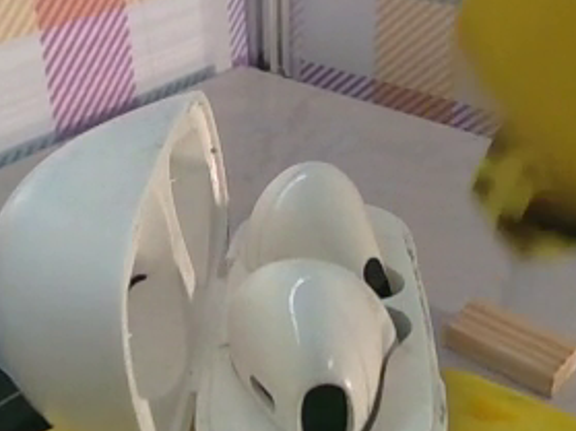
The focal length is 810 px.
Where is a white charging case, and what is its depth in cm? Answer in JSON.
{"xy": [108, 254], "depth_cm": 5.9}
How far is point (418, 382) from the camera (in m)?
0.064
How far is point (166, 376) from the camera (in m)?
0.066
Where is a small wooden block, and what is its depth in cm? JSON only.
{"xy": [488, 333], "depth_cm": 40.2}
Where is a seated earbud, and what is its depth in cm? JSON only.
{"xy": [310, 330], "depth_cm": 6.0}
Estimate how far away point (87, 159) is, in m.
0.070
